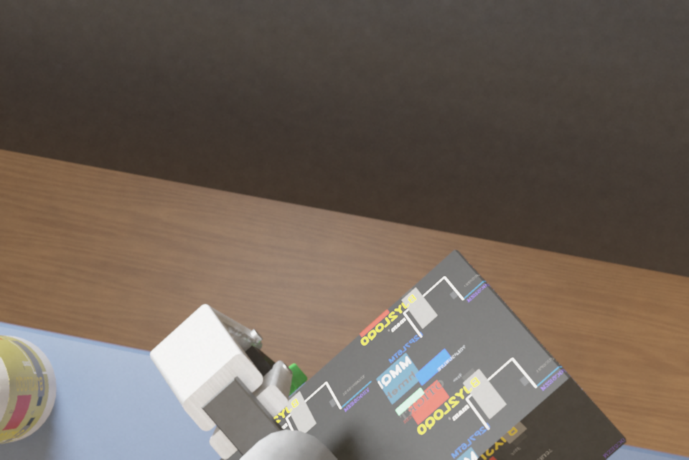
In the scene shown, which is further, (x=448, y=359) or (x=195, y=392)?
(x=448, y=359)

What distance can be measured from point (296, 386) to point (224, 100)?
0.57 metres

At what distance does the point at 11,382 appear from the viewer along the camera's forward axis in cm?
61.0

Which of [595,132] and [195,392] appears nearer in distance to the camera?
[195,392]

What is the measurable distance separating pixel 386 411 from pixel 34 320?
1.16 meters

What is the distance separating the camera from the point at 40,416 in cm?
67.0

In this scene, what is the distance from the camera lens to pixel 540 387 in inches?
15.86

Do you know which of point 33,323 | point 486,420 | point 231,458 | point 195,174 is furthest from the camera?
point 33,323

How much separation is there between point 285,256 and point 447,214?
0.26 meters

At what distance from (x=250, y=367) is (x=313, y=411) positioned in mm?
103

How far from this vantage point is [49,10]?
2.520 feet

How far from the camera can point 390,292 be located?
151.0cm

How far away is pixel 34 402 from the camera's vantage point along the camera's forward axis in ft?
2.13

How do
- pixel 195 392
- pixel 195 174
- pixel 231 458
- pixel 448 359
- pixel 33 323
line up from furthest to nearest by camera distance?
1. pixel 33 323
2. pixel 195 174
3. pixel 231 458
4. pixel 448 359
5. pixel 195 392

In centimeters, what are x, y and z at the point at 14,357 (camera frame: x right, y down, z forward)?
(-17.0, 6.6, 63.1)

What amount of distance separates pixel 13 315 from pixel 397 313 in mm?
1142

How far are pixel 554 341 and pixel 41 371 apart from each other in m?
0.93

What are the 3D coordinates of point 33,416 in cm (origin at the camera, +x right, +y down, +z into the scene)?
(-16.7, 10.0, 65.6)

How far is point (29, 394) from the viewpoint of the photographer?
63.8 cm

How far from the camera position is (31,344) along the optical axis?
0.69 metres

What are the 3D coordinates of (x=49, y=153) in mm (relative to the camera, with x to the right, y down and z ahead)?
(-360, -94, 1495)

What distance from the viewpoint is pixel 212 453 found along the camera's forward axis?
679 mm
